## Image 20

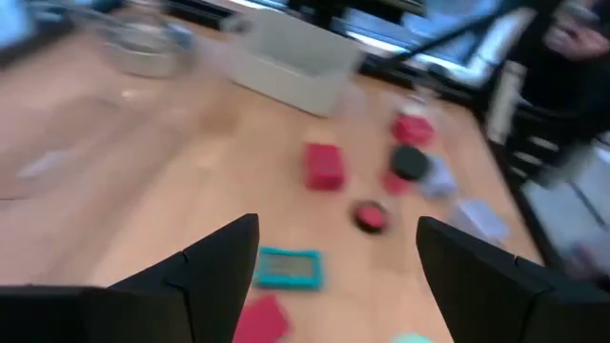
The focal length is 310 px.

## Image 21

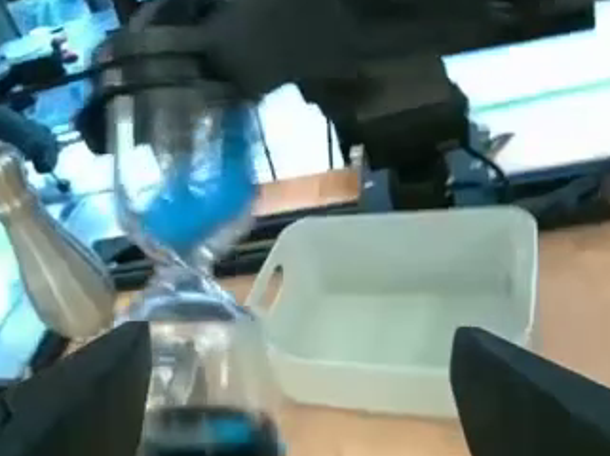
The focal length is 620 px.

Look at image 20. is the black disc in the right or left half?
right
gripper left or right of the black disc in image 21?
right
